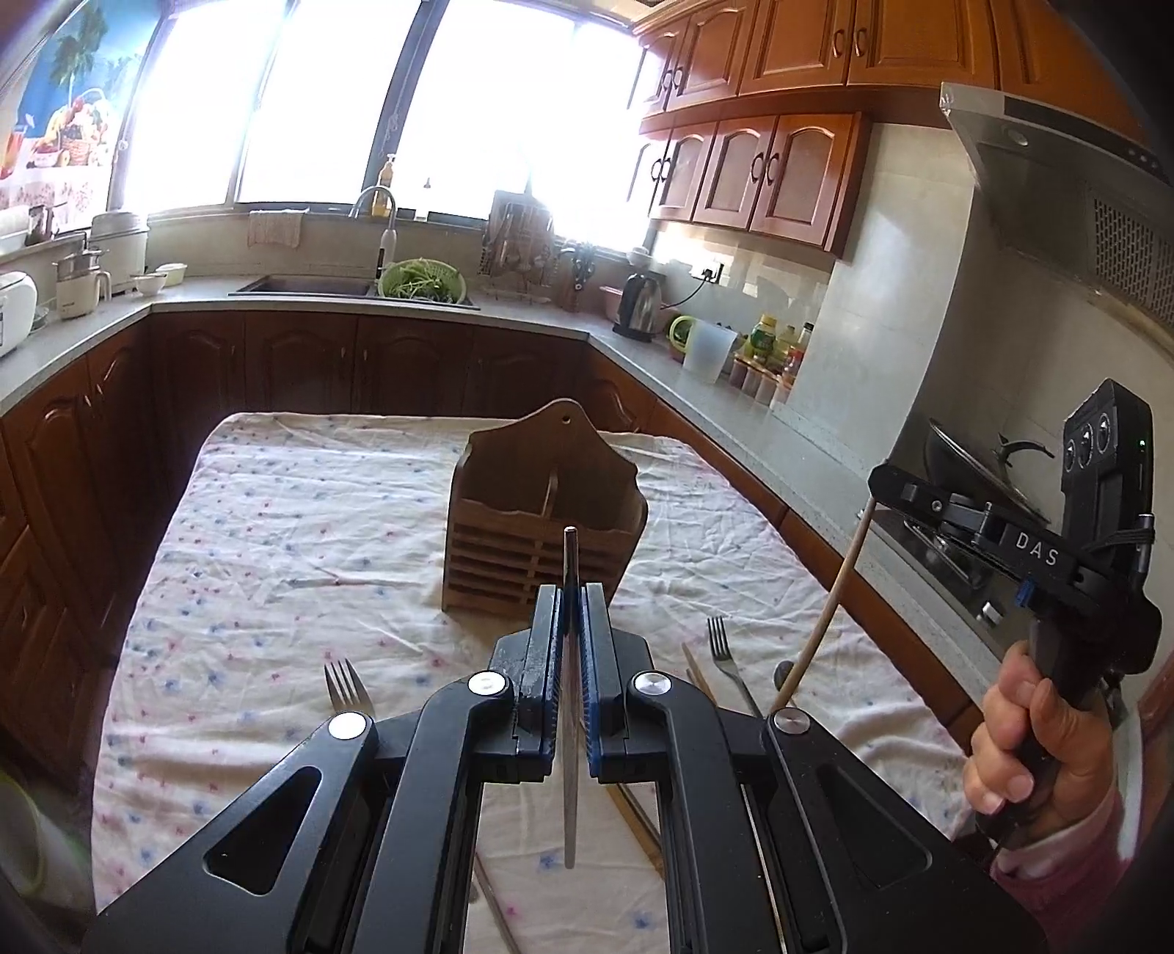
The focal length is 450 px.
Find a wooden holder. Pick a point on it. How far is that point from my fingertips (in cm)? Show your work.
Where the fingertips would meet: pixel (563, 600), depth ~ 13.1 cm
Wooden holder: pixel (544, 514), depth ~ 32.9 cm
Ahead = object depth - fingertip depth = 32.9 - 13.1 = 19.8 cm
Right of the fingertips ~ -1.5 cm
Down from the fingertips ~ -1.1 cm
Straight-line distance = sqrt(ahead**2 + right**2 + down**2) = sqrt(19.8**2 + (-1.5)**2 + (-1.1)**2) = 19.9 cm
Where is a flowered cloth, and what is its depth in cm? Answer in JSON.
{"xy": [294, 514], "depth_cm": 41.8}
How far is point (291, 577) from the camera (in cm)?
34.6
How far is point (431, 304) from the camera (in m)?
1.251
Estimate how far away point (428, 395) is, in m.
1.338
